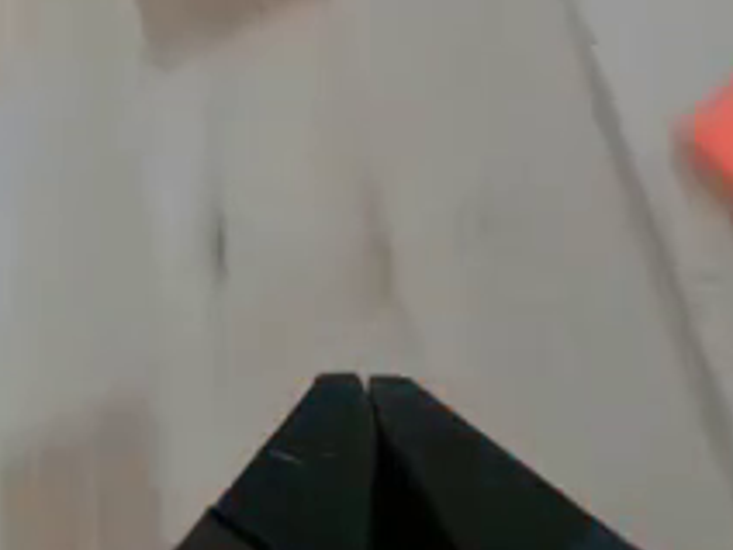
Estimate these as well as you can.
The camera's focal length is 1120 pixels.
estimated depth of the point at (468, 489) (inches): 3.2
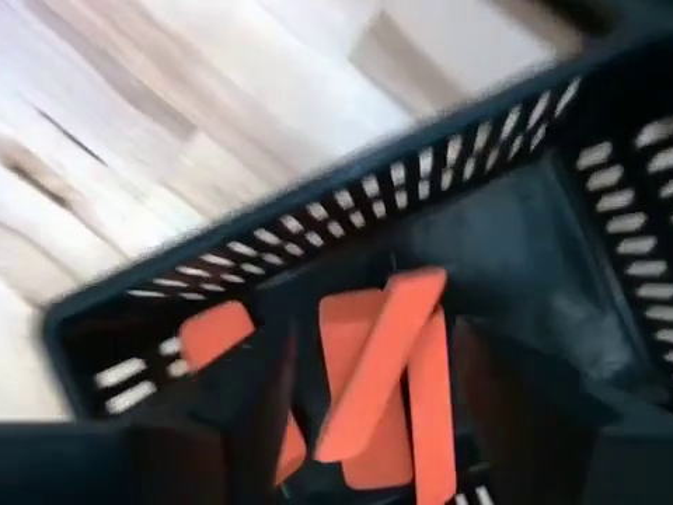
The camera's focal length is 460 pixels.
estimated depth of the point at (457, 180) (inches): 5.0
